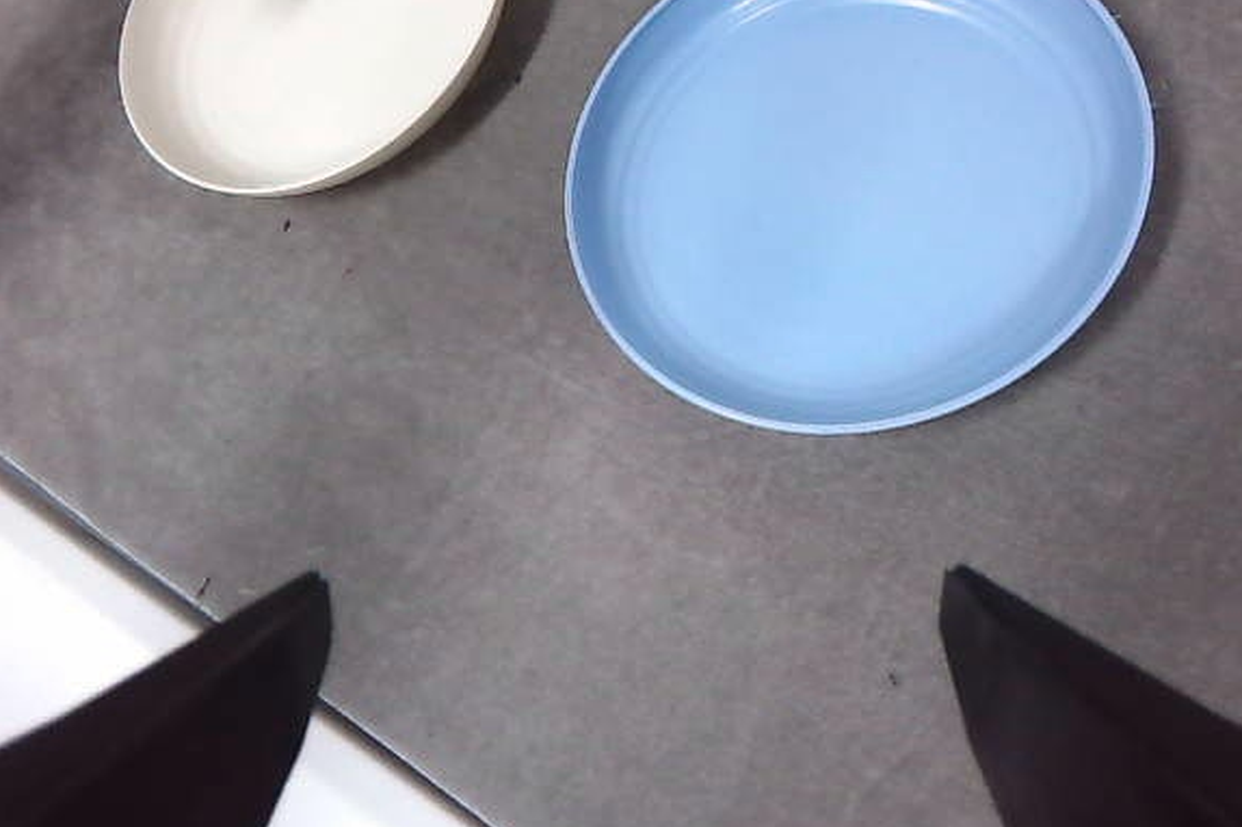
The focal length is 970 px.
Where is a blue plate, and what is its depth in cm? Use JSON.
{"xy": [862, 165], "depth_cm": 35.9}
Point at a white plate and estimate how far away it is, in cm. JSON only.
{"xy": [316, 16], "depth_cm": 45.9}
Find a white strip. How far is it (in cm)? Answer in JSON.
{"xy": [14, 620], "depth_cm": 40.9}
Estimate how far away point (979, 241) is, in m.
0.337
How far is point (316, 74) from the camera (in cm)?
44.7
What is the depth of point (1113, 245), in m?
0.308
